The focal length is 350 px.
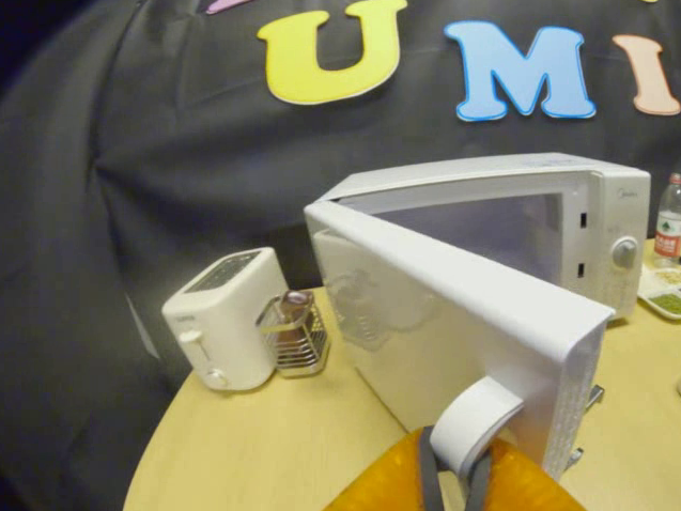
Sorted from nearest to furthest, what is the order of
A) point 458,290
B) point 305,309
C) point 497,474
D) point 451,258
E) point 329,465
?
point 497,474 → point 458,290 → point 451,258 → point 329,465 → point 305,309

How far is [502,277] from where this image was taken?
0.126 meters

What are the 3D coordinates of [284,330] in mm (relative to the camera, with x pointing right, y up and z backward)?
(-84, -118, -479)

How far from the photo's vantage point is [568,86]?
1.926 feet

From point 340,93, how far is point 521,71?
1.345 ft

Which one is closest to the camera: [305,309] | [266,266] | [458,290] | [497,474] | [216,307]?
[497,474]

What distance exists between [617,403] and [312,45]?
36.08 inches

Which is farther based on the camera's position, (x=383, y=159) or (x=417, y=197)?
(x=383, y=159)

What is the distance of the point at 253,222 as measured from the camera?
0.754m

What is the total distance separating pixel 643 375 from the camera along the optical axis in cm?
27.4

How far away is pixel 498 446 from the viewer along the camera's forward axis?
0.102m

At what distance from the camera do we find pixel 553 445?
0.099m

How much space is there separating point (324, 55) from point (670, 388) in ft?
3.026

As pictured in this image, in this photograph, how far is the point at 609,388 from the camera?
0.282 metres

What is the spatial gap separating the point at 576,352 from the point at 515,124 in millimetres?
745

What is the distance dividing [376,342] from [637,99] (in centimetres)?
92.6

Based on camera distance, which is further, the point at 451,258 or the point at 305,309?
the point at 305,309

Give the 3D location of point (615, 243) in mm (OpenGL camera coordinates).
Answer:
(346, 28, -335)

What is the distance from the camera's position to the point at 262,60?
2.137ft

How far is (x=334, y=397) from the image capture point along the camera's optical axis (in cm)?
43.3

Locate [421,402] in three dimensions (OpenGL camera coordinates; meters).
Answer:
(0.053, -0.120, -0.221)

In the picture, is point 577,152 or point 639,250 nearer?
point 639,250

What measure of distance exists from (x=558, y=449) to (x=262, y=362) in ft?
1.475
